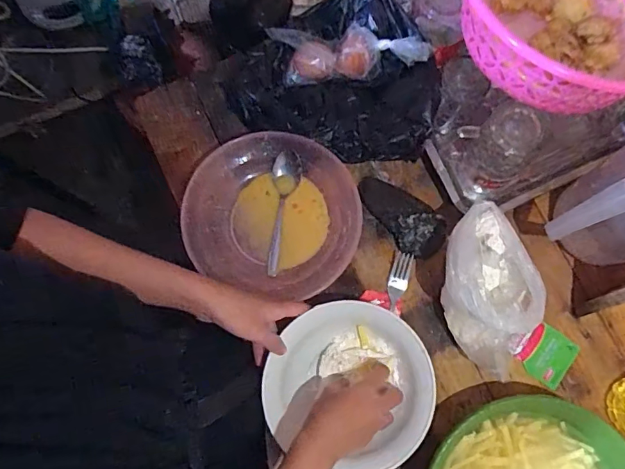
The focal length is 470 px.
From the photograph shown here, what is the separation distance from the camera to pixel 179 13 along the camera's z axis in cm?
138.7

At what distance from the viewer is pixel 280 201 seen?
628 millimetres

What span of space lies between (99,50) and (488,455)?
131.2 centimetres

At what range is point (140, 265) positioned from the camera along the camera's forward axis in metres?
0.453

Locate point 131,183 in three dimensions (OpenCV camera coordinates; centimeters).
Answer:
(-55.4, -15.4, 148.5)

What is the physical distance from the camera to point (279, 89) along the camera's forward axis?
0.640 metres

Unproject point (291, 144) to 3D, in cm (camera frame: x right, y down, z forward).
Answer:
(-2.6, -11.7, 62.1)

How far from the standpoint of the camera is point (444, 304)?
1.859 ft

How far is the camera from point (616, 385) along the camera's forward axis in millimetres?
545

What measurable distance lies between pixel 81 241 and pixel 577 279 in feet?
1.914

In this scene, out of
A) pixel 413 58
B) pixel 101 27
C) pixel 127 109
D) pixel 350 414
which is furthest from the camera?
pixel 101 27

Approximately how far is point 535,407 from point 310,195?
0.370 m

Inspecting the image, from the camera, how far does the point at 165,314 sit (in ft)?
2.204

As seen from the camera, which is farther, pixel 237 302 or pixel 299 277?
pixel 299 277

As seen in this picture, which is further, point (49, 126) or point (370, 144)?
point (49, 126)

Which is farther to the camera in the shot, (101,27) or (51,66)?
(101,27)

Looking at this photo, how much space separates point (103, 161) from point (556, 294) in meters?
1.307

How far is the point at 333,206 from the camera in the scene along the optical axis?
62.1cm

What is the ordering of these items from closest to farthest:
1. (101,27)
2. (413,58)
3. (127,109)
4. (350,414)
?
(350,414), (413,58), (127,109), (101,27)

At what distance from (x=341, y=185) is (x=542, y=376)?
350 millimetres

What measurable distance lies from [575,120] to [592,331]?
269 millimetres

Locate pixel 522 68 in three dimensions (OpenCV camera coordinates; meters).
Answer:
(0.201, -0.158, 0.449)

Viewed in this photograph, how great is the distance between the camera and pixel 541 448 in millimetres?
514
